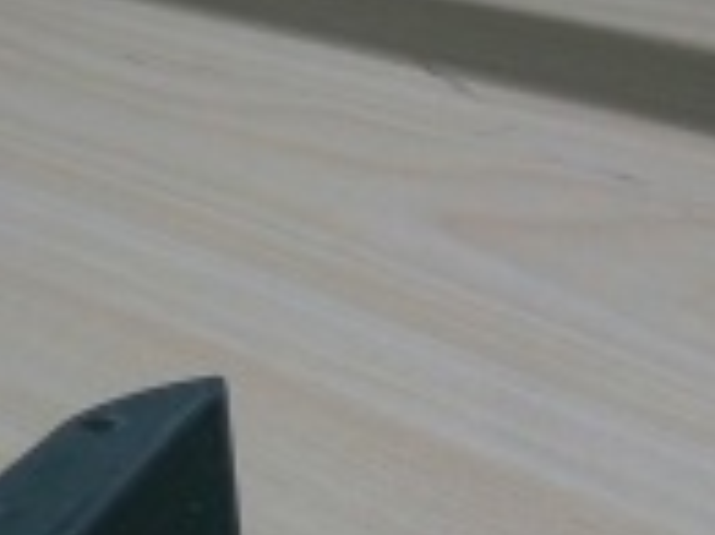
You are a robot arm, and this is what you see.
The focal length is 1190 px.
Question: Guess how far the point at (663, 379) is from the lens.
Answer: ~12.8 centimeters

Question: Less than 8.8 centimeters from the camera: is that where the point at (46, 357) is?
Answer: No

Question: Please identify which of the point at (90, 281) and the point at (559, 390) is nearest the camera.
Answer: The point at (559, 390)

